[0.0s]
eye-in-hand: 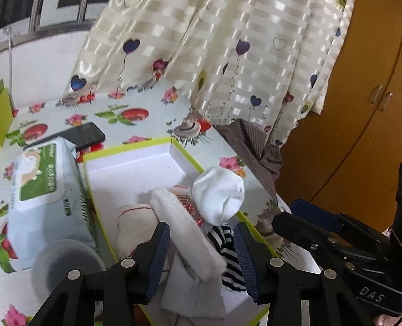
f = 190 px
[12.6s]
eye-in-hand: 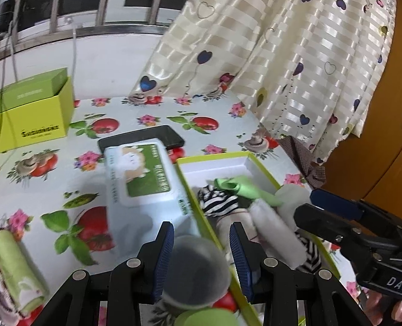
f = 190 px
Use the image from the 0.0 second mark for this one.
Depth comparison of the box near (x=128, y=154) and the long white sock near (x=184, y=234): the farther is the box.
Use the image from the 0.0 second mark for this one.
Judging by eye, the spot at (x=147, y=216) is 17 cm from the camera.
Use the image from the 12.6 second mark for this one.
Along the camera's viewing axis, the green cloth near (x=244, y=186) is 23 cm out.
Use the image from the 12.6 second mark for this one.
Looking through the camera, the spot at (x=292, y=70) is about 48 cm away.
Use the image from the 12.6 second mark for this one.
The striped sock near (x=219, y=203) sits 22 cm from the camera.
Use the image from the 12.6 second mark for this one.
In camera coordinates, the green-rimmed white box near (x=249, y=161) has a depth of 35 cm.
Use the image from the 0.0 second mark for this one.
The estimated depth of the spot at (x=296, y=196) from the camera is 92 cm.
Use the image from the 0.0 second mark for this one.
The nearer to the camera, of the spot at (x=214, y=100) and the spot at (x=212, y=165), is the spot at (x=212, y=165).
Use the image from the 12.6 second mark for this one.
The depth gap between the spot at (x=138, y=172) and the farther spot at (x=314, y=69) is 35 cm.
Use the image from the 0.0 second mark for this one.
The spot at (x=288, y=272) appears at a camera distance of 6 cm.
